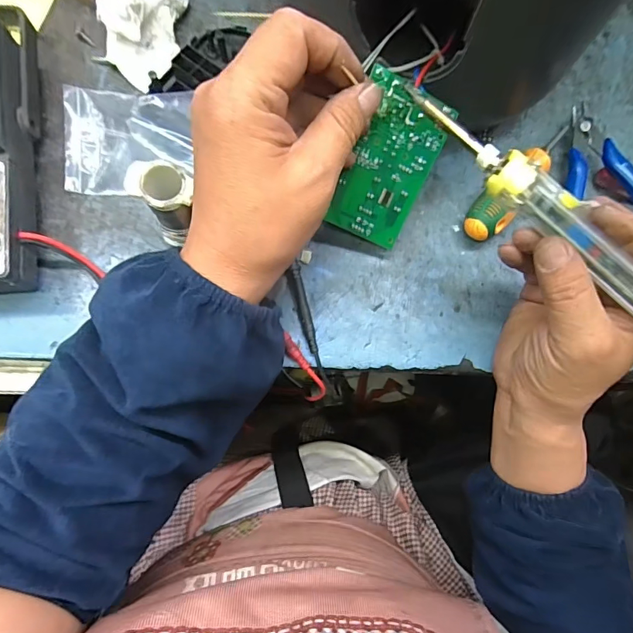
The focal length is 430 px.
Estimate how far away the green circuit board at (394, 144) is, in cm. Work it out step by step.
Opposite edges: (408, 81), (359, 238)
Actual size ≈ 11.0 cm
Size in the image = √((408 − 359)² + (238 − 81)²) = 164 px
Distance = focal length × actual size / size in the image = 430 × 11.0 / 164 = 28.8 cm
